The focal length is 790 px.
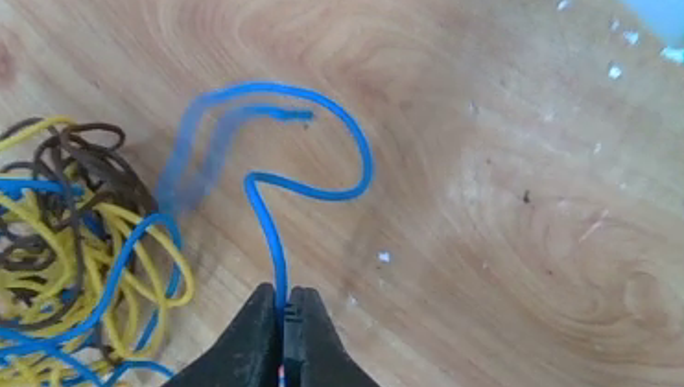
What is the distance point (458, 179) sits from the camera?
183 millimetres

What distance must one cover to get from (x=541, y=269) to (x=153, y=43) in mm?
121

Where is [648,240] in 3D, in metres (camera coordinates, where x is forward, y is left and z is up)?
(0.165, -0.063, -0.010)

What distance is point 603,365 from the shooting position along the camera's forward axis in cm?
17.0

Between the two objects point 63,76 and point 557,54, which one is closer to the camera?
point 557,54

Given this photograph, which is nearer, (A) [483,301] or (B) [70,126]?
(A) [483,301]

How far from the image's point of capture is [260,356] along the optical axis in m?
0.105

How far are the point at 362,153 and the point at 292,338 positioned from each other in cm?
8.5

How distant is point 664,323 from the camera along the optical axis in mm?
164

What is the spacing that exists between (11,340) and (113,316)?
31mm

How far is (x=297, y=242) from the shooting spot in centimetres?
20.3

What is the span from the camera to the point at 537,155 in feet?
0.572

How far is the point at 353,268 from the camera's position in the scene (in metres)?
0.196

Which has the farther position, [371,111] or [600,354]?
[371,111]

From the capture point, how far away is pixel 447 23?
0.182m

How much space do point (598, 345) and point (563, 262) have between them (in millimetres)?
19

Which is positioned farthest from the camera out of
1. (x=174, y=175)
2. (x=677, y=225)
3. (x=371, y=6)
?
(x=174, y=175)

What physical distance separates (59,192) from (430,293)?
0.334ft

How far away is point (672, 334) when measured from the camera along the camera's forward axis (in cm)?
16.4

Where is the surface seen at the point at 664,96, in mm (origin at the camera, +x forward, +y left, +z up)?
(162, -65, 20)

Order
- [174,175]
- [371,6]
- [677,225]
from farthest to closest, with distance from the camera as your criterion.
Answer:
[174,175], [371,6], [677,225]

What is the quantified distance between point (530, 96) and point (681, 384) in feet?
0.222

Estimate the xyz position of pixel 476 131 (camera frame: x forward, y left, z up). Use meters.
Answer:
(0.180, -0.030, 0.014)
